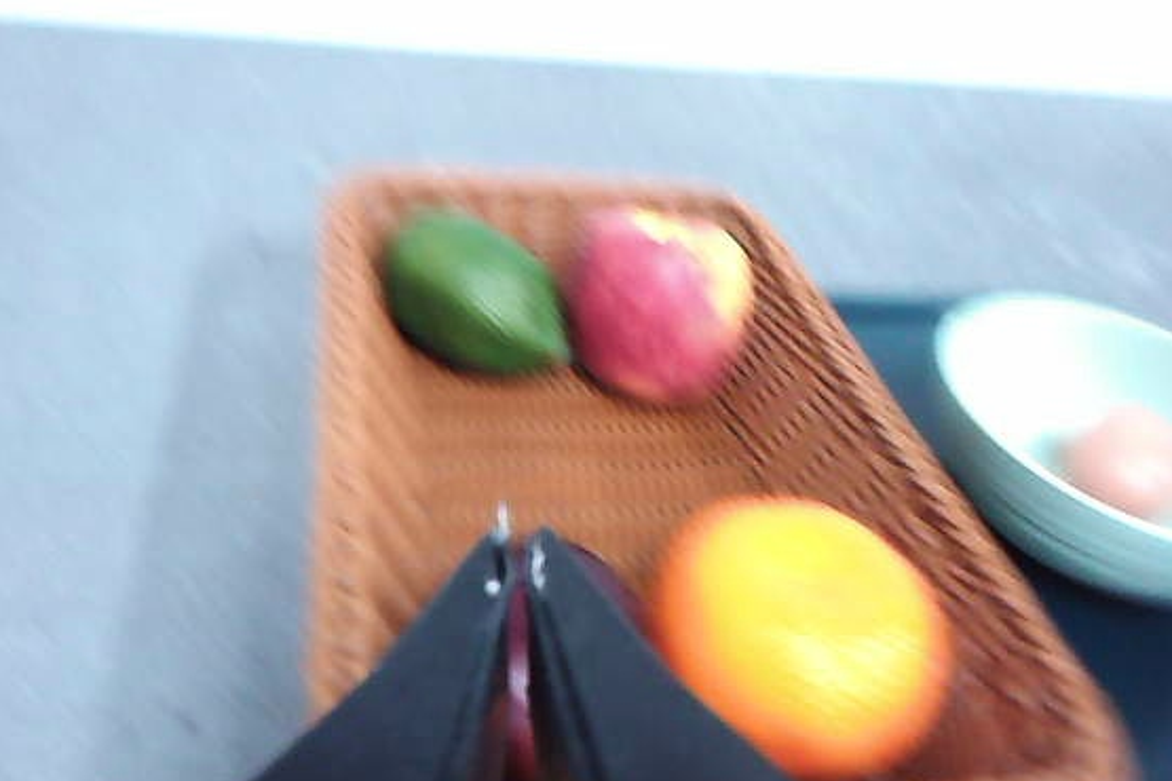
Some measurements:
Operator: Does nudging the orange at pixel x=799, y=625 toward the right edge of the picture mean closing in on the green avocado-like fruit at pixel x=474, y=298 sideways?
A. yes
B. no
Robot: B
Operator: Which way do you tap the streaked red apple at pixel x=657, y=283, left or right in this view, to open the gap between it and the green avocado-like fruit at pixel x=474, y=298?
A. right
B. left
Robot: A
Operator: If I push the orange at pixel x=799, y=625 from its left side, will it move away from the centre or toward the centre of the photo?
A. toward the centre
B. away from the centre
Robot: B
